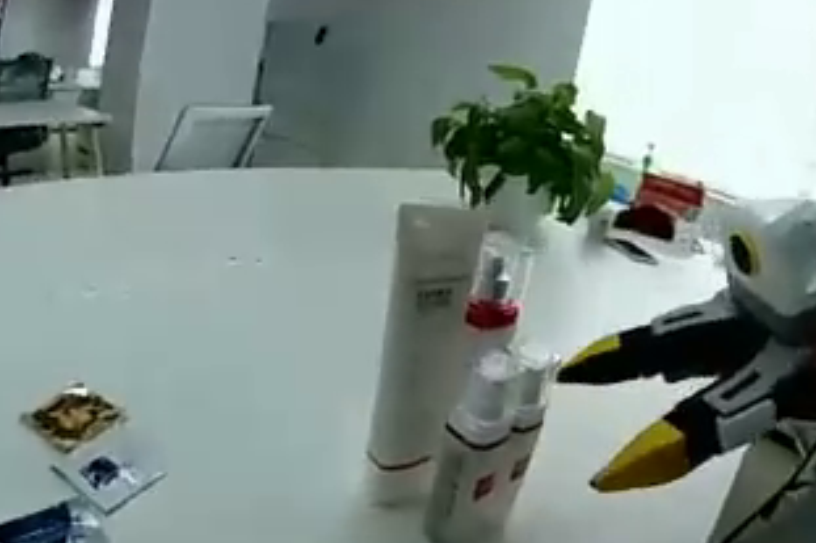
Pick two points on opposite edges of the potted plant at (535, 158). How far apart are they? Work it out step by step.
Real size: about 32.7 cm
Endpoints: (479, 100), (588, 214)
Apparent size = sqrt((588 - 479)^2 + (214 - 100)^2) = 158 px
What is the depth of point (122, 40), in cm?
236.8
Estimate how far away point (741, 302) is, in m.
0.30
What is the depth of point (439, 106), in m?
2.85
